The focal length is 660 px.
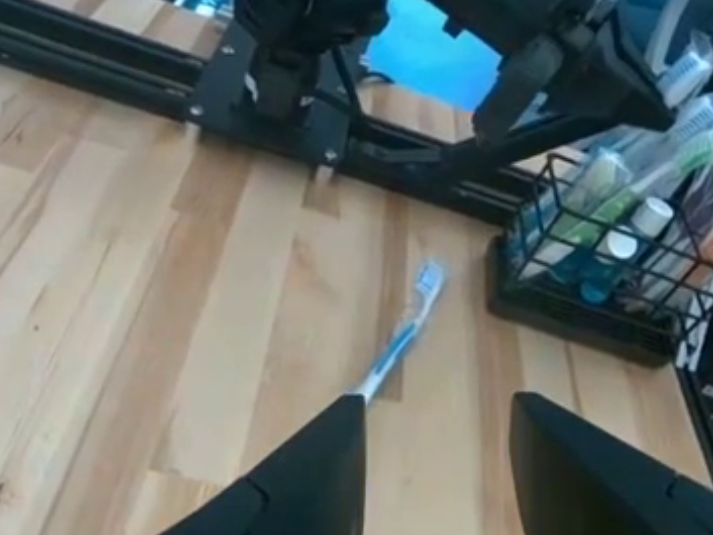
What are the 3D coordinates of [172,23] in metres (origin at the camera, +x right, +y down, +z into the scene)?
(-0.172, -0.230, 0.637)

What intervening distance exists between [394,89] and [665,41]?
1815 mm

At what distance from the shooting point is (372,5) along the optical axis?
18.00 inches

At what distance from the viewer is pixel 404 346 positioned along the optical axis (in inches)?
17.11

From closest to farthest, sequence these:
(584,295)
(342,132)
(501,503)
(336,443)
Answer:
(336,443) → (501,503) → (584,295) → (342,132)

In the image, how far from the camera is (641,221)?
18.82 inches

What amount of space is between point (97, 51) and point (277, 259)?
0.822 ft

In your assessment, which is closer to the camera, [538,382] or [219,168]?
[538,382]

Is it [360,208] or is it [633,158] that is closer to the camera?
[633,158]

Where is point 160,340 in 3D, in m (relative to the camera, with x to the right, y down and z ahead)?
(-0.112, 0.042, 0.379)

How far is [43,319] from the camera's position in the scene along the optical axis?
14.34 inches

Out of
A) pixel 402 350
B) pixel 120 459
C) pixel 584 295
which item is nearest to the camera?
pixel 120 459

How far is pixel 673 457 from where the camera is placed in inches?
17.38

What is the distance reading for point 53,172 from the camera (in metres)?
0.447

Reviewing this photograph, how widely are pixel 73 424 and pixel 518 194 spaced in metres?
0.406

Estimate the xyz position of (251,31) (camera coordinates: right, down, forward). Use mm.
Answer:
(-74, -168, 479)

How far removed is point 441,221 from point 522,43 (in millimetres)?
216

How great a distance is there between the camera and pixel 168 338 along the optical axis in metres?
0.382

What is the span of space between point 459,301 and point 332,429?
40.6cm

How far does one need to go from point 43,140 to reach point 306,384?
0.843 ft

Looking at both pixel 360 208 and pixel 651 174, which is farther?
pixel 360 208

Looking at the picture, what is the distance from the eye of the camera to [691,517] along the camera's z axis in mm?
61

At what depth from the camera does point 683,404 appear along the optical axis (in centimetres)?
48.5
